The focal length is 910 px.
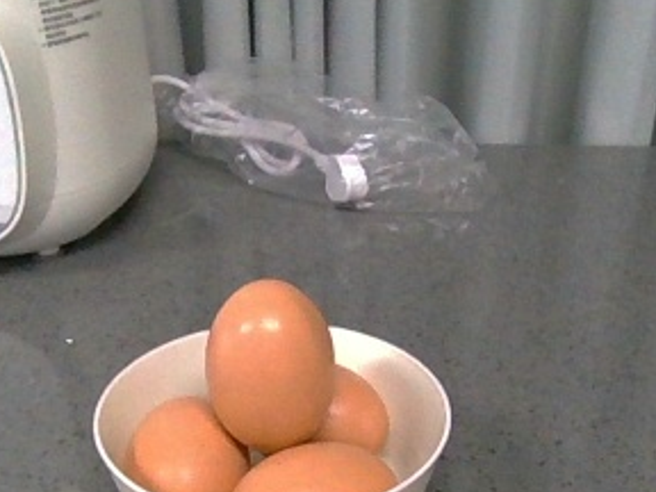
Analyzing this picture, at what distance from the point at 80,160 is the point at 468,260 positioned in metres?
0.225

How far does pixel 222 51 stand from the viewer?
71.6 centimetres

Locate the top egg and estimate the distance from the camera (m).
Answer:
(272,365), 0.281 m

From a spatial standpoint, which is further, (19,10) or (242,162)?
(242,162)

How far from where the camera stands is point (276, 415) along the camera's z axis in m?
0.285

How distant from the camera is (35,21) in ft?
1.492

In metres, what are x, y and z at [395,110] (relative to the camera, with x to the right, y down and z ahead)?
(0.045, -0.089, 0.630)

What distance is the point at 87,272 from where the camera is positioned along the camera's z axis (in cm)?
51.2

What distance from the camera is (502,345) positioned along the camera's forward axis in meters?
0.438

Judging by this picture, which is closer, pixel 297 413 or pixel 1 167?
pixel 297 413

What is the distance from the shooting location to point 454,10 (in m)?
0.726

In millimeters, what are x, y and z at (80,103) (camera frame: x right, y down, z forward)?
(-131, -74, 488)

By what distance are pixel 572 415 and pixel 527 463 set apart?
0.141 feet

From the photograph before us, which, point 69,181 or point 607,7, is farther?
point 607,7

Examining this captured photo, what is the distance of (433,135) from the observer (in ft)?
2.024

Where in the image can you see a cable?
[347,178]

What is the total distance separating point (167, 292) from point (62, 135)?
0.098 meters

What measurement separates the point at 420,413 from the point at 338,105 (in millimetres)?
371

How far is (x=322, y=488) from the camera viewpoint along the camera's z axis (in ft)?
0.872
